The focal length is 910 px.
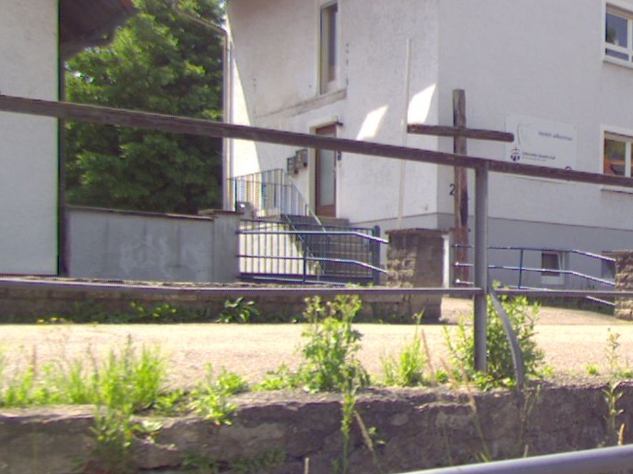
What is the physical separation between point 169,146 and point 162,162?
2.00 feet

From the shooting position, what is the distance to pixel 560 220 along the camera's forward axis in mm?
18294

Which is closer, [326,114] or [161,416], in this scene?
[161,416]

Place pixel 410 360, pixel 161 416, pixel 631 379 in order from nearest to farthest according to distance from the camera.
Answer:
pixel 161 416
pixel 631 379
pixel 410 360

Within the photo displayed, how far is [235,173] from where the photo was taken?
2416 centimetres

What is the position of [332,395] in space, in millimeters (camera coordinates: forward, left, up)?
(3396, -67, -565)

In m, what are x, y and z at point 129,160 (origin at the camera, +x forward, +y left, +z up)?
(33.36, 6.08, 2.44)

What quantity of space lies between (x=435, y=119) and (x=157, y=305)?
9446mm

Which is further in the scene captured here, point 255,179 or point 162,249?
point 255,179

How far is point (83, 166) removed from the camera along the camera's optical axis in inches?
1256

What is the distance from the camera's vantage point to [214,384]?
334cm

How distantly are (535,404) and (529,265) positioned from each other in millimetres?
14284

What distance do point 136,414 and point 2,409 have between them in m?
0.38

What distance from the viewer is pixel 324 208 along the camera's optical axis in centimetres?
2056

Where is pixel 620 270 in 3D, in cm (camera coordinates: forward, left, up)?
(1257, -435, -43)

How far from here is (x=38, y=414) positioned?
295 centimetres

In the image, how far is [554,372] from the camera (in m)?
4.17

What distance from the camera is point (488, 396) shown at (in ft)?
11.9

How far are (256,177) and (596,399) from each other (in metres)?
19.5

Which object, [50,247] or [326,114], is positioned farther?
[326,114]

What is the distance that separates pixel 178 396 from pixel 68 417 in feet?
1.46

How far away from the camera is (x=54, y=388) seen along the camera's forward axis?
3.31 metres

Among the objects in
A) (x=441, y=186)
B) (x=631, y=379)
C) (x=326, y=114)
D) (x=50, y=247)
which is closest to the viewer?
(x=631, y=379)
